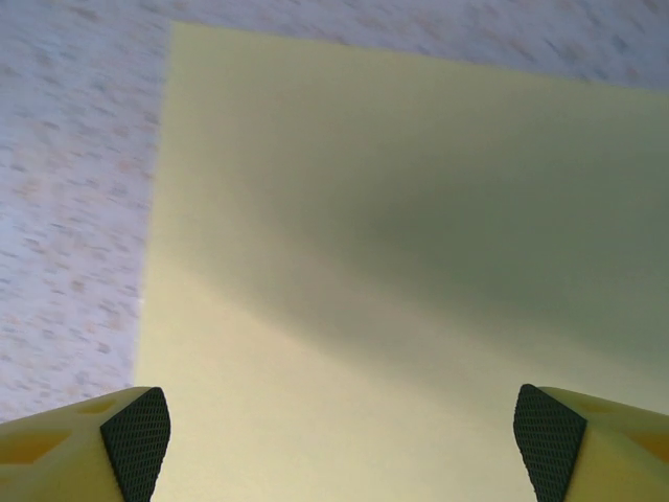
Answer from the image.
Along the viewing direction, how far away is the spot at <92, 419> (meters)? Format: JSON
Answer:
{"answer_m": 0.073}
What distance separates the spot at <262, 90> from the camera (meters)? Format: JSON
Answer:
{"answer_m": 0.126}
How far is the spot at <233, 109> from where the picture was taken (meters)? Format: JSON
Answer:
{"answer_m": 0.128}
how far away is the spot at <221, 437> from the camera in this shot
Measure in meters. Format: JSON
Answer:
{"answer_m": 0.147}
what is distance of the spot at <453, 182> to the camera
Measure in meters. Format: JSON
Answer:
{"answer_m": 0.120}
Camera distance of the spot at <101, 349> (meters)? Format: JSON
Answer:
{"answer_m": 0.151}
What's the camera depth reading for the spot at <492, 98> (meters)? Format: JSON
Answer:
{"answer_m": 0.114}
